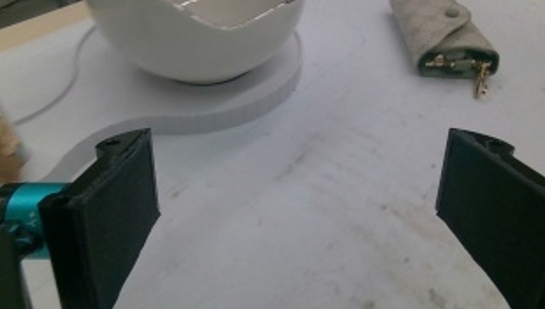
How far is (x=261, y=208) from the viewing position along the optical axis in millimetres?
204

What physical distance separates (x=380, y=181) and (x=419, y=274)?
0.058m

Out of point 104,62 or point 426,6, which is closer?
point 104,62

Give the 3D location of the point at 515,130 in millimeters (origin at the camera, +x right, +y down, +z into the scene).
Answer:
(168, -17, 266)

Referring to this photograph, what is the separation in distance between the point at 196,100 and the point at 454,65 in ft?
0.638

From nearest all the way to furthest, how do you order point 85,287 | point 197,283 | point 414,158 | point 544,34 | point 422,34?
point 85,287
point 197,283
point 414,158
point 422,34
point 544,34

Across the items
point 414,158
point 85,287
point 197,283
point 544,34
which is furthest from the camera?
point 544,34

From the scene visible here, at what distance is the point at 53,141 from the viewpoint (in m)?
0.209

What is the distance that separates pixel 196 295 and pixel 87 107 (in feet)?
0.445

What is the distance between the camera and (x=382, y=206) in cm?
21.0

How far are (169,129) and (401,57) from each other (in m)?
0.202

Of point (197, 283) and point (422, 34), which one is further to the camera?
point (422, 34)

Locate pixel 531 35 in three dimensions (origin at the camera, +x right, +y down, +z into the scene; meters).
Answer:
(0.248, -0.114, 0.366)

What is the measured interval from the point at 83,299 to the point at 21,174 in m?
0.154

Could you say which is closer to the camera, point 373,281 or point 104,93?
point 373,281

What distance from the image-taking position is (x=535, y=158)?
0.246m

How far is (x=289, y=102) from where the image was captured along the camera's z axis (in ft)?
0.875

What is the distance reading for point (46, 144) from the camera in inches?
8.14

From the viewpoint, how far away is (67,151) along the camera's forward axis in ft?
0.669

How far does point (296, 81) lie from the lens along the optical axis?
0.276 m

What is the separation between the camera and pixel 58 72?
0.853ft

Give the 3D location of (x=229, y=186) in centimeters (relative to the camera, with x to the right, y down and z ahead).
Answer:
(-2.4, 1.8, 21.2)

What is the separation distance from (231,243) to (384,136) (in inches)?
4.96
